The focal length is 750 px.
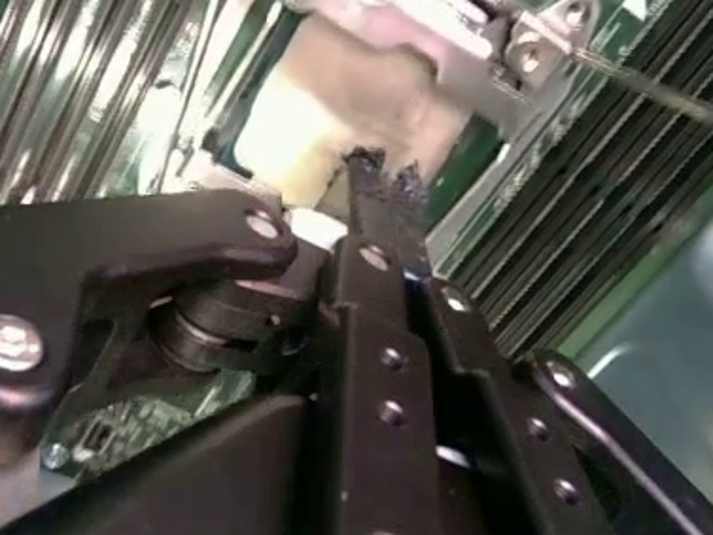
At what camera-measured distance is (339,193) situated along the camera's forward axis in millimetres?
159

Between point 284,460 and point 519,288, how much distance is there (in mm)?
131

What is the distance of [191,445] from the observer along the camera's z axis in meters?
0.074

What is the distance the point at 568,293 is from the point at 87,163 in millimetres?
125

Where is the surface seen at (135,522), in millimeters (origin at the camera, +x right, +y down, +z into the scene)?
(-19, 21, 62)

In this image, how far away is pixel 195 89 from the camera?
165mm

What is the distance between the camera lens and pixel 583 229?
190 mm

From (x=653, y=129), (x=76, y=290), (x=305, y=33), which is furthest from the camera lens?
(x=653, y=129)

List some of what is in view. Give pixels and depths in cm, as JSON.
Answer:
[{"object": "chip", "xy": [331, 97], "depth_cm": 16.2}, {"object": "thin lever", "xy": [691, 103], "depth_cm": 17.3}]

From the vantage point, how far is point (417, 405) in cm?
8.7

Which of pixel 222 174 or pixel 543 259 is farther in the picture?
pixel 543 259

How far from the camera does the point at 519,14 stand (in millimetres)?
160

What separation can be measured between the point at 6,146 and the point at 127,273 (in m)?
0.098

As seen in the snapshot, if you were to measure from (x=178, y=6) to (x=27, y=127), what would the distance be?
0.045 m

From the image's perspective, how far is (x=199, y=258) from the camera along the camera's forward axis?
99 millimetres

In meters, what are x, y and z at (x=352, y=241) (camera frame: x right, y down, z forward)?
(-0.001, -0.004, 0.126)

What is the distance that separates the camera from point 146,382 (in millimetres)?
104

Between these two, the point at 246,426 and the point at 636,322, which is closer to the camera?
the point at 246,426
